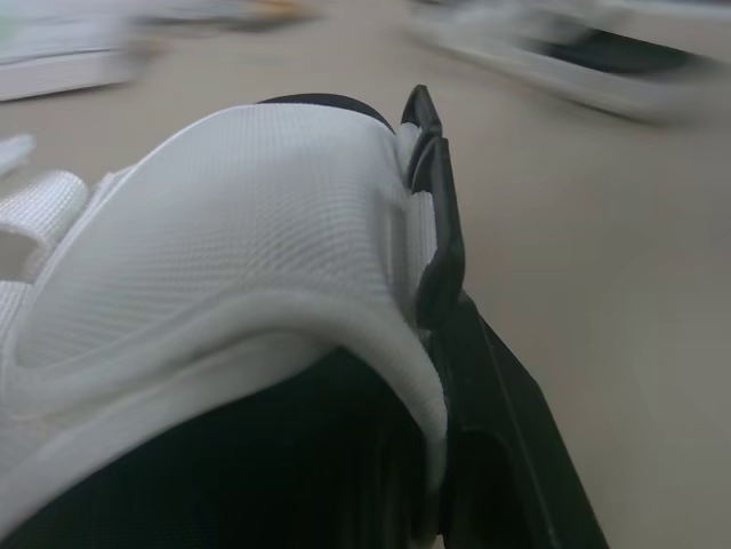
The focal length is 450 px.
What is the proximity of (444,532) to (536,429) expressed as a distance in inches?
0.83

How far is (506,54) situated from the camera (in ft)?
1.052

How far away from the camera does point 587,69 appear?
0.928ft

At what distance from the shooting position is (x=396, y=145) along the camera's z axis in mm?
91

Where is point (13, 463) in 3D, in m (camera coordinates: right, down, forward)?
(-0.055, 0.030, 0.068)

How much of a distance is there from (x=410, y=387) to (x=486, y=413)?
0.40 inches

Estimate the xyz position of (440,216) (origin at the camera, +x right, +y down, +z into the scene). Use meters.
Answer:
(0.010, -0.008, 0.065)

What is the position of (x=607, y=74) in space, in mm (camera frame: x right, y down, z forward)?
(147, -121, 273)

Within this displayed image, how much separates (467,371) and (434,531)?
0.97 inches

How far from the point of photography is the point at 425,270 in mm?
62

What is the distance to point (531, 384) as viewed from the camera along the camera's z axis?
62 millimetres

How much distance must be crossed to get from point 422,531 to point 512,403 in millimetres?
24

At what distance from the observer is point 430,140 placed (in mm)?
79

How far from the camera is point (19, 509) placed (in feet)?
0.215

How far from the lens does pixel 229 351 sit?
0.198ft

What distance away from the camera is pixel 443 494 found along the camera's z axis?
0.061 m
